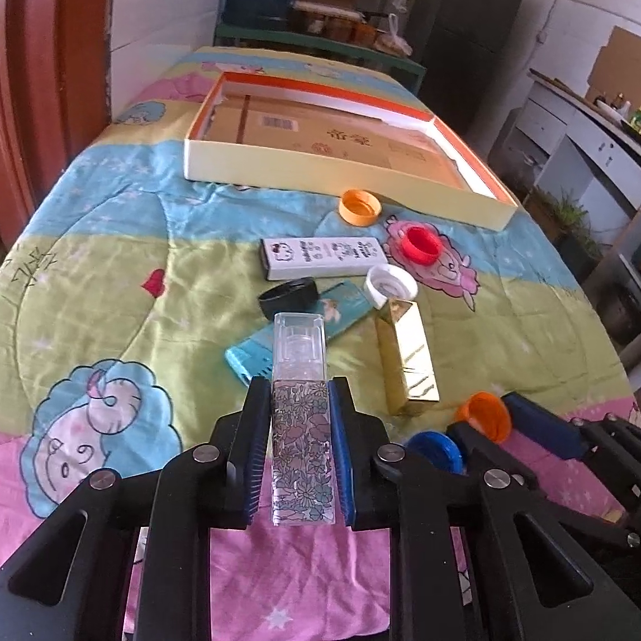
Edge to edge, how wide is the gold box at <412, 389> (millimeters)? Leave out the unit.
24

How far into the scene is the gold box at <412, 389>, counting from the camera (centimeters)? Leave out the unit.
14.6

